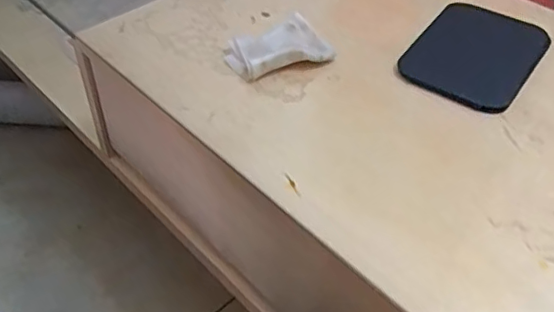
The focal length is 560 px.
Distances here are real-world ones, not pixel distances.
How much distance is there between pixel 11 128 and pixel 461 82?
0.979m

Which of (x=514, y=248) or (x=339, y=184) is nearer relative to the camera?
(x=514, y=248)

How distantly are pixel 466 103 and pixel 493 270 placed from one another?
0.610 feet

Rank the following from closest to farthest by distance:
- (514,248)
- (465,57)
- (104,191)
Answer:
(514,248), (465,57), (104,191)

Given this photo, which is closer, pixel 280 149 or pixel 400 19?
pixel 280 149

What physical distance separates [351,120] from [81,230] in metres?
0.725

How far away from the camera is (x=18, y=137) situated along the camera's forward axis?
3.836 feet

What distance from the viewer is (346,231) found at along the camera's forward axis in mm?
418

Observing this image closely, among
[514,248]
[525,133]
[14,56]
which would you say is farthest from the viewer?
[14,56]

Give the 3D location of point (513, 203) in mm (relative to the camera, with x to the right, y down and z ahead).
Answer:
(181, 36, 436)

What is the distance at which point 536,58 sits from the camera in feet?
1.877

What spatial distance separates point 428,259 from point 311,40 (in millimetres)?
263

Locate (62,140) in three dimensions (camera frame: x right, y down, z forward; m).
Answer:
(-0.441, -0.033, 1.142)

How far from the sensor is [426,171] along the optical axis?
461mm

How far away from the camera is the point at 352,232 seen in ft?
1.369

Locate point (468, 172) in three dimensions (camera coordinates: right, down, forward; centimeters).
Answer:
(15.5, 1.3, 46.1)

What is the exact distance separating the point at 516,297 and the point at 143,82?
1.221ft

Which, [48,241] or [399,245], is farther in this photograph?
[48,241]

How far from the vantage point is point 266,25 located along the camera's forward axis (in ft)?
1.993

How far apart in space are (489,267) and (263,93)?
250 millimetres

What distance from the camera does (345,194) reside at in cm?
44.3

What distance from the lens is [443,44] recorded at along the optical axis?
0.578 meters

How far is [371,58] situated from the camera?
565 millimetres
